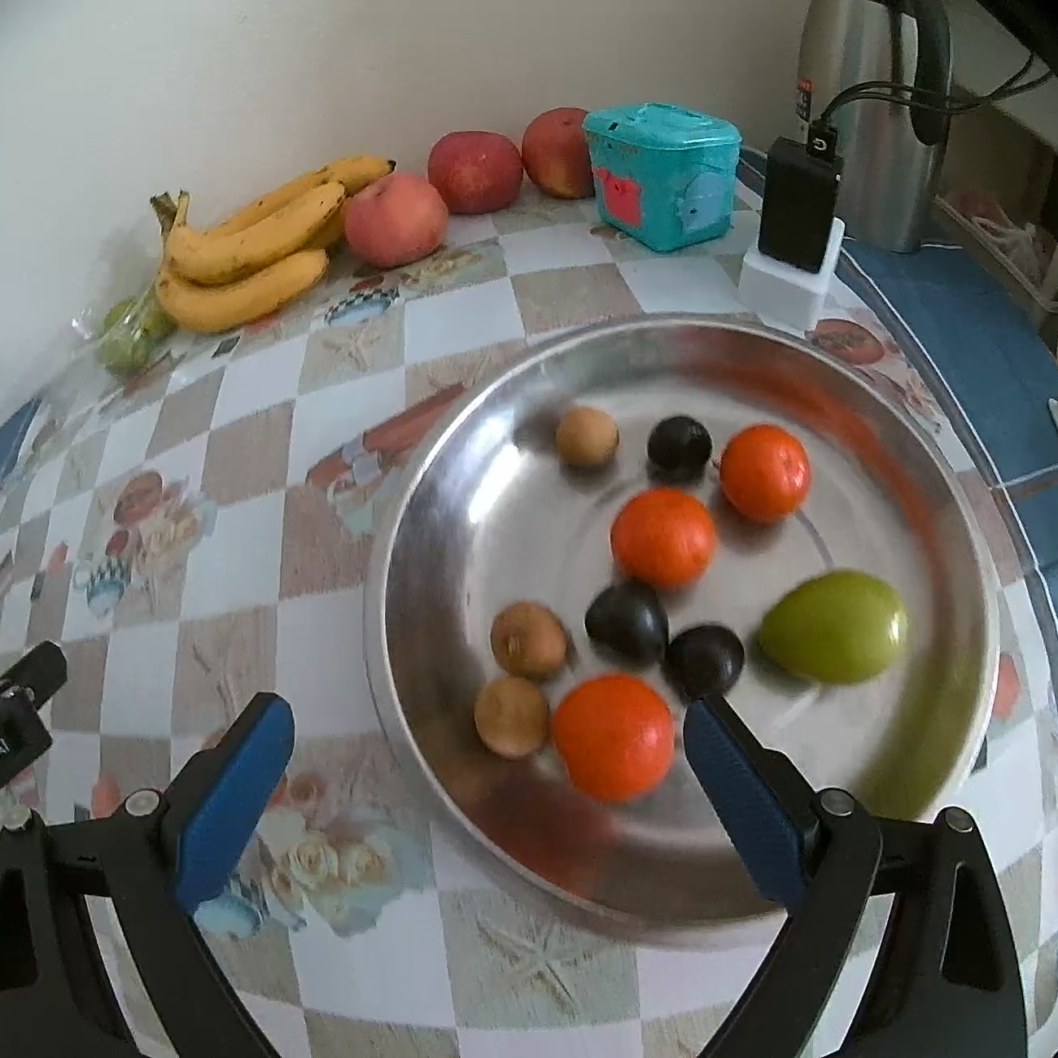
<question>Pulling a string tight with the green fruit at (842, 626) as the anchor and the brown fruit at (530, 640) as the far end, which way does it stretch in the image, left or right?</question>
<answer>left</answer>
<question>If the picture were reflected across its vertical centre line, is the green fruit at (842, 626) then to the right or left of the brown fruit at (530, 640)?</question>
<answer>left</answer>
